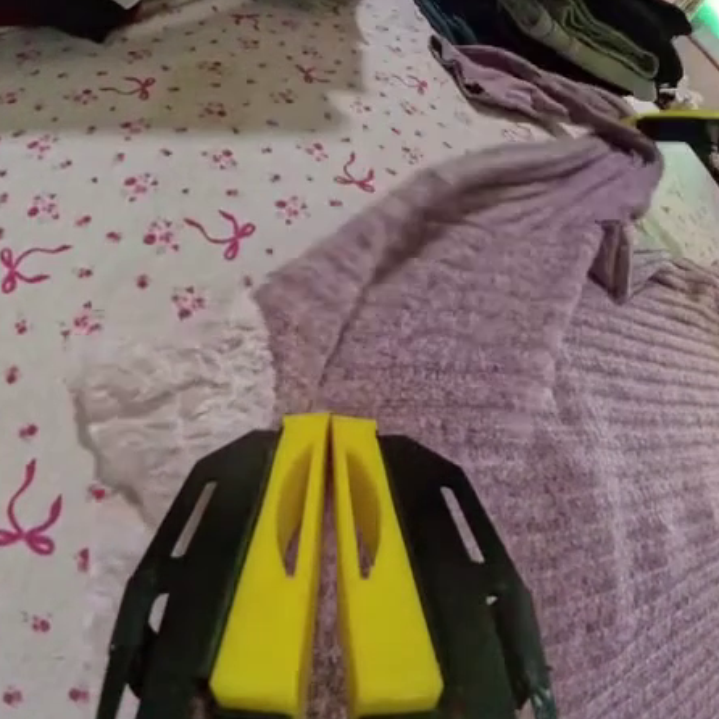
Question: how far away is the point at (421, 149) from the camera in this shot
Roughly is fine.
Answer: The camera is 31 cm from the point at (421, 149).

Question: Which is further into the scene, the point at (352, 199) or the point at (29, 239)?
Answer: Looks like the point at (352, 199).

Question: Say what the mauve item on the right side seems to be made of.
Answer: It seems to be made of soft, ribbed knit fabric.

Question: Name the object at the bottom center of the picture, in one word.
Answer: Gripper

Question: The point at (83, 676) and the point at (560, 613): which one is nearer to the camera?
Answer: That's the point at (83, 676).

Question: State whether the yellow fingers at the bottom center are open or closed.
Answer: Closed, or nearly so

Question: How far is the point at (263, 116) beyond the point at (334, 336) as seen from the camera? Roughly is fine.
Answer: By about 6 cm.

